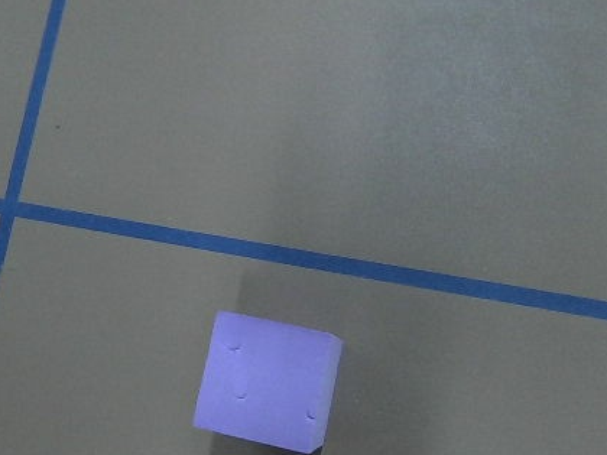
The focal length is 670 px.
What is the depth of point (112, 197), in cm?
42.1
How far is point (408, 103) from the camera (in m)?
0.397
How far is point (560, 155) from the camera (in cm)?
38.1
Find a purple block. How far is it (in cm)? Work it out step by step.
Pixel: (269, 371)
Edge pixels: (256, 441), (281, 323)
Size in the image = sqrt((281 - 256)**2 + (441 - 323)**2) = 121 px
Actual size ~ 6.0 cm
Depth = focal length * actual size / size in the image = 670 * 6.0 / 121 = 33.2 cm
